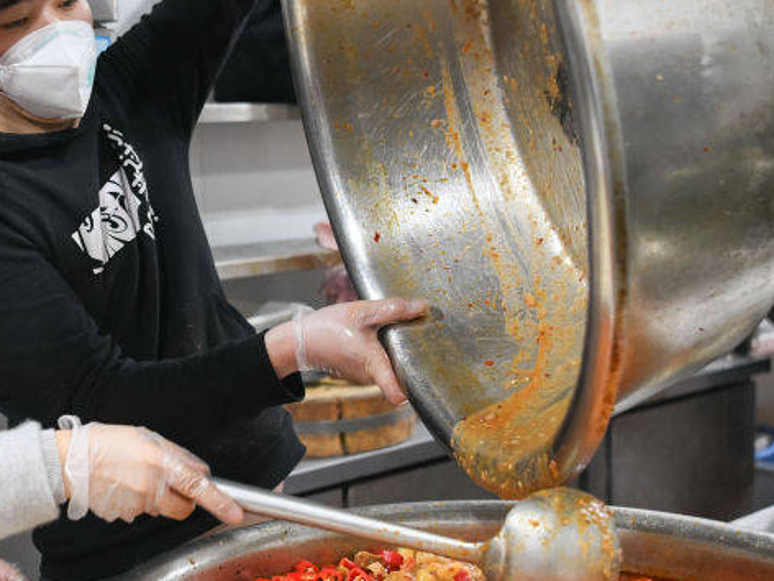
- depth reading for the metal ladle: 150cm
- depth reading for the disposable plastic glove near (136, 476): 148cm
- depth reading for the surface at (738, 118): 119cm
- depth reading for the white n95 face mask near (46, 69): 198cm
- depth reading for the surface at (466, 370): 157cm
